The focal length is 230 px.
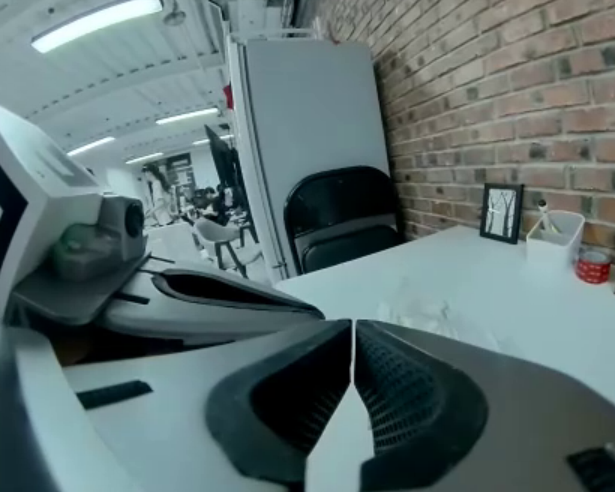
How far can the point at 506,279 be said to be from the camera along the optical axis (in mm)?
322

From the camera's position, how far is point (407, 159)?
80.1cm

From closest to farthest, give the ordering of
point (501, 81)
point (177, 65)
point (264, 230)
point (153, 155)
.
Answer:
1. point (501, 81)
2. point (264, 230)
3. point (177, 65)
4. point (153, 155)

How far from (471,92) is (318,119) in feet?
1.68

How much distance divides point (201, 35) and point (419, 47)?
9.273ft

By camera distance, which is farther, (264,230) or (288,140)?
(264,230)

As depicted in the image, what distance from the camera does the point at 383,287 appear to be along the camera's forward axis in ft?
1.45

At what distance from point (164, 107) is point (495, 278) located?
483.7 cm

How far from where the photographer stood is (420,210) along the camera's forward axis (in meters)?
0.82

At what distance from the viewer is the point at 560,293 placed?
0.23 metres

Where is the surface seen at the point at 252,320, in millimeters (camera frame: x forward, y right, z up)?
(102, -25, -33)

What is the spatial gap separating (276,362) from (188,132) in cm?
449.2

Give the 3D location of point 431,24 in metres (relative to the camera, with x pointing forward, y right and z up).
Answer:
(0.429, 0.346, 0.680)

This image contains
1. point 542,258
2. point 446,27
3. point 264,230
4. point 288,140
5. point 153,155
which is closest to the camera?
point 542,258

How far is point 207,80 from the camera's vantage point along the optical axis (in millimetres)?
3063

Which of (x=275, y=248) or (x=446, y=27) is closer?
(x=446, y=27)

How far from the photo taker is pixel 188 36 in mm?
1928

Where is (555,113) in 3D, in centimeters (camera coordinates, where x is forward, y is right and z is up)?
(23.5, 49.0, 26.0)

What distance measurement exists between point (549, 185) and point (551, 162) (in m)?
0.05

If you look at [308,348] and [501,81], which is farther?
[501,81]

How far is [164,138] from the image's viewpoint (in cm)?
346.5

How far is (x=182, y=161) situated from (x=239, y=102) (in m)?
3.69

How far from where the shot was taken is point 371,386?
0.09 metres
